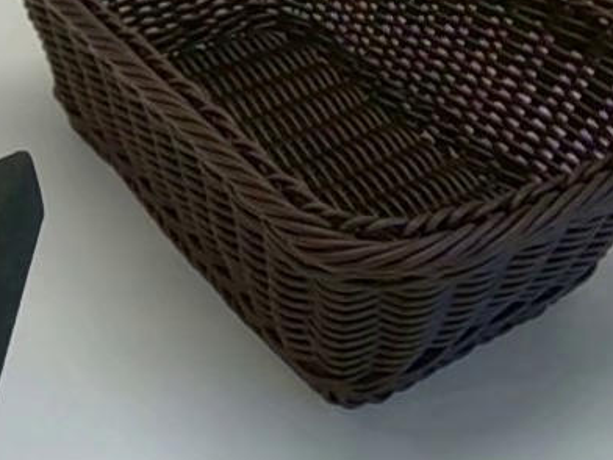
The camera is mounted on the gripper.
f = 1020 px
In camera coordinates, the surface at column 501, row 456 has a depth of 15 in.
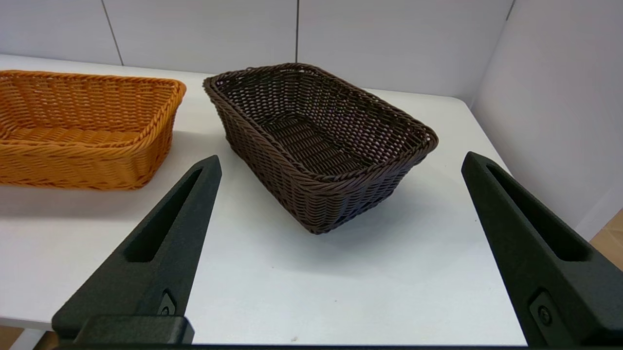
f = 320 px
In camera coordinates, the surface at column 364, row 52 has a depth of 26 in.
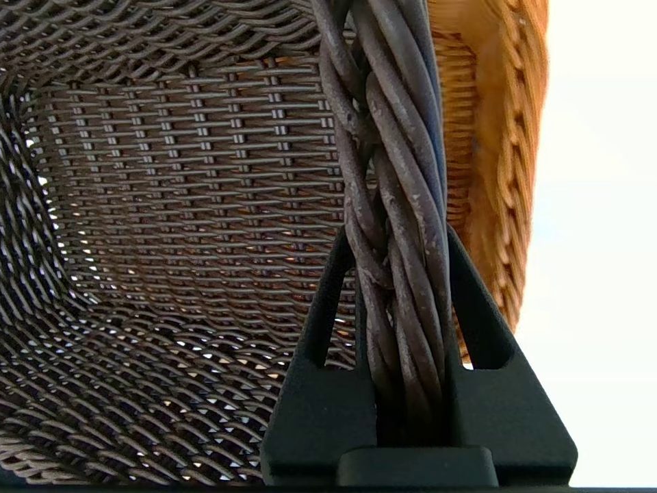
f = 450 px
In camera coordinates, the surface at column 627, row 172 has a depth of 13 in.
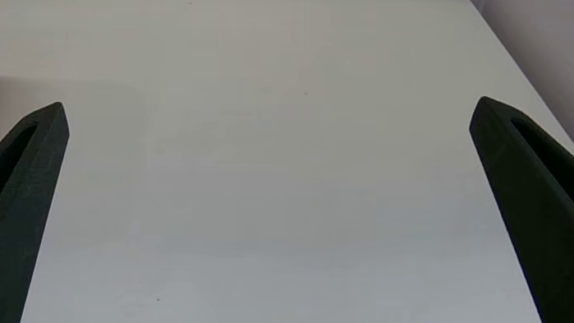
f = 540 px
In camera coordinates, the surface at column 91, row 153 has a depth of 17 in.
